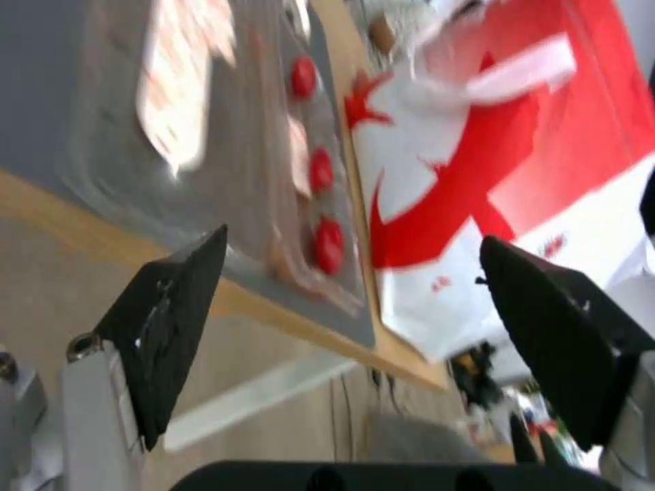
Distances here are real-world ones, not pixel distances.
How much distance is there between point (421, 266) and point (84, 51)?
0.31 meters

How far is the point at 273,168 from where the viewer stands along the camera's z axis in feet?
0.83

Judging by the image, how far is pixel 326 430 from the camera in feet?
4.64

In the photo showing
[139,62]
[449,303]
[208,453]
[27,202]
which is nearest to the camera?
[27,202]

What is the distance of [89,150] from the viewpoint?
138 mm

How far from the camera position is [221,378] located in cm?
100.0

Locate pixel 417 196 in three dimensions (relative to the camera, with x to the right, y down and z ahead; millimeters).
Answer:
(102, -43, 373)

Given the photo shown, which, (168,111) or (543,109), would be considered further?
(543,109)

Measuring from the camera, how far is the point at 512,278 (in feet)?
0.36

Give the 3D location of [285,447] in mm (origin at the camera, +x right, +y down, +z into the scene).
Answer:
(-147, 531, 1163)

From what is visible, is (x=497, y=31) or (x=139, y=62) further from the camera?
(x=497, y=31)

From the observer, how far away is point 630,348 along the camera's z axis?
0.07m

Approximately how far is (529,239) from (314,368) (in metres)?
0.38

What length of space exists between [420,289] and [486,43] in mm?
203

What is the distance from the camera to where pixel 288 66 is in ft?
1.08

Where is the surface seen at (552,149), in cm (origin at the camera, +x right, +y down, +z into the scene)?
(20.4, -6.6, 29.8)

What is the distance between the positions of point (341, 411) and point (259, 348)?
579 millimetres

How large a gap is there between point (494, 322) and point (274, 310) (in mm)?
304

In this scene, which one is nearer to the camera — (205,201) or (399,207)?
(205,201)

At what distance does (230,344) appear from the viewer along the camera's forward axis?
3.493ft

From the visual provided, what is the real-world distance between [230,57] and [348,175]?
217mm

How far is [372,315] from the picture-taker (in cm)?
36.7

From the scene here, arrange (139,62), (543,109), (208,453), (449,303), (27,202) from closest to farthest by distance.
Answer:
1. (27,202)
2. (139,62)
3. (543,109)
4. (449,303)
5. (208,453)
